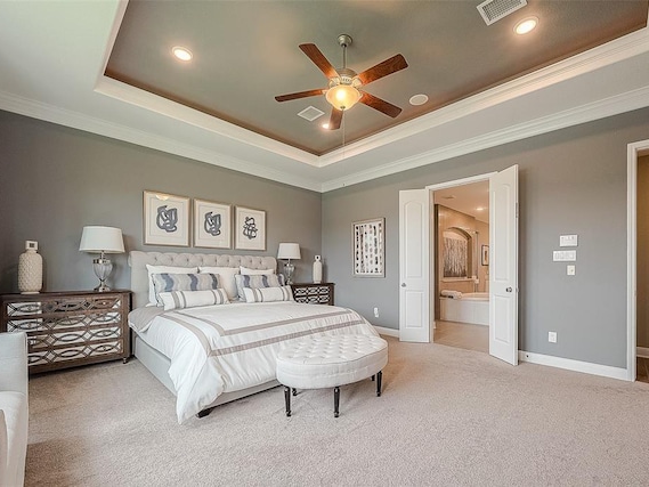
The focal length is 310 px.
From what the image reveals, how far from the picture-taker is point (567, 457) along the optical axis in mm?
1819

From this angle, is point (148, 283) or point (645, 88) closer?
point (645, 88)

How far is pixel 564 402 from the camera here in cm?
254

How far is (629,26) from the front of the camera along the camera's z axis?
96.5 inches

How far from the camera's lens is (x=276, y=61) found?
3.01 m

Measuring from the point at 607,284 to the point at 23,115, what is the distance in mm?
6433

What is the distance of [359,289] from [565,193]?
336 cm

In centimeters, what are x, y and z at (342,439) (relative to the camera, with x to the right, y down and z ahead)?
(13, 129, 206)

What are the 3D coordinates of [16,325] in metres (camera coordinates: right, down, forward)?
(-2.90, 0.78, 3.12)

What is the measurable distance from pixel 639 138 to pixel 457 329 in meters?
3.85

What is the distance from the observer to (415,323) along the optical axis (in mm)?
4704

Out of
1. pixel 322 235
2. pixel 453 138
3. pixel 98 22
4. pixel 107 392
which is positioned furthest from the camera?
pixel 322 235

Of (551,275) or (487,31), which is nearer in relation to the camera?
(487,31)

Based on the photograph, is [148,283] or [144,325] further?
[148,283]

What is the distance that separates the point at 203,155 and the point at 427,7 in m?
3.57

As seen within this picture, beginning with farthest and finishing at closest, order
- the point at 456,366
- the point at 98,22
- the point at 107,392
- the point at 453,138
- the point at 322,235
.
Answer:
the point at 322,235 → the point at 453,138 → the point at 456,366 → the point at 107,392 → the point at 98,22

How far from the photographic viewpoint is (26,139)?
3.54 m

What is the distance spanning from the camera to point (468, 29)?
2.54 meters

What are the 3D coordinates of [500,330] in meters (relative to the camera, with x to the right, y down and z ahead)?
(2.18, 1.07, 3.78)

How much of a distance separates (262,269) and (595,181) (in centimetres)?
449

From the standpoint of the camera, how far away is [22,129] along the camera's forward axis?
3522 millimetres

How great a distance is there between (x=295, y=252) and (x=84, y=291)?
289 centimetres

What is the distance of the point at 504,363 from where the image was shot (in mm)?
3595
